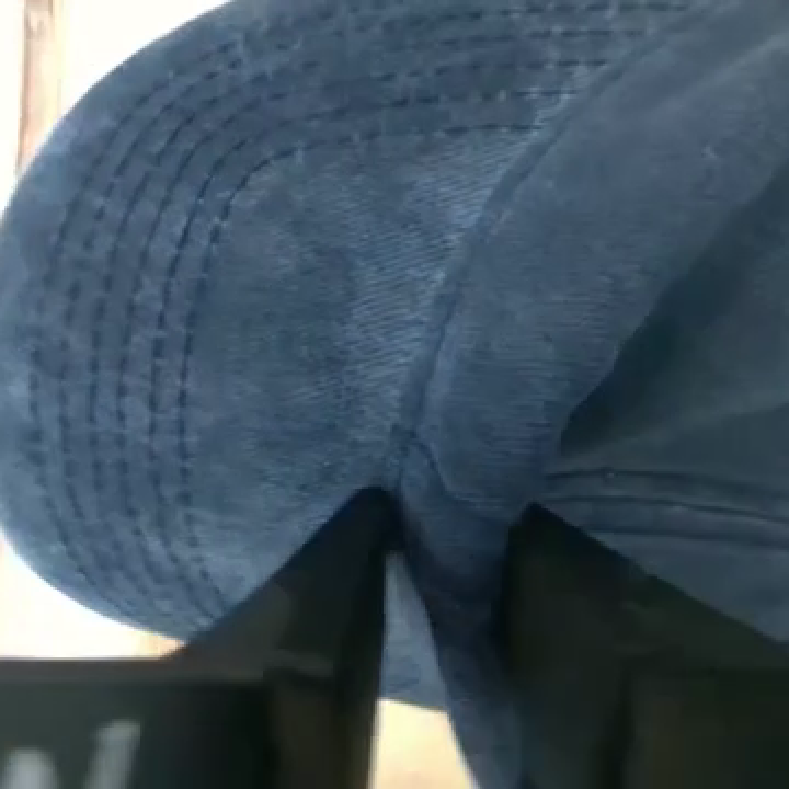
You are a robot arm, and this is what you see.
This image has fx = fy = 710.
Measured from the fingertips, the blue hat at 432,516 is 1.7 cm away.
